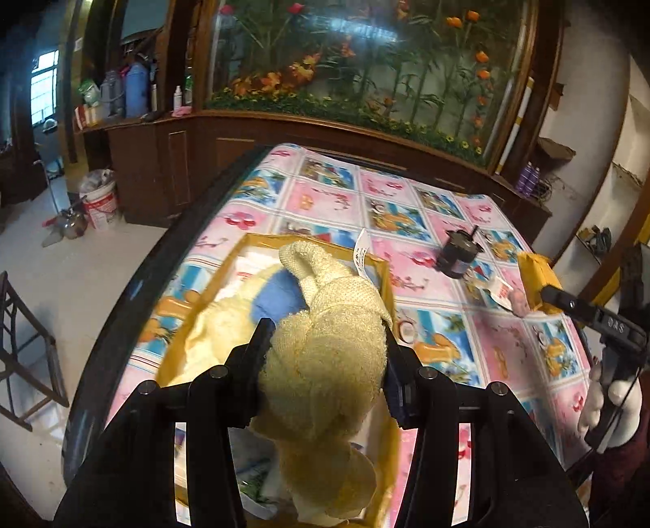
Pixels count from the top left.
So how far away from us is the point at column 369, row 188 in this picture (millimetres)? Approximately 556 millimetres.
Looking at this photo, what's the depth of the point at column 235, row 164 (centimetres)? Approximately 53.5 centimetres.
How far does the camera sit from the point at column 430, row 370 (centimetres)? Approximately 7.6 centimetres.
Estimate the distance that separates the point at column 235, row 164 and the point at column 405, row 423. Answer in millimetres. Approximately 598 millimetres.
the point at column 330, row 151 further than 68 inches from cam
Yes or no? No.
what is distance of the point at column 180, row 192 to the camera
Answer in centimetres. Approximately 133.8 centimetres.
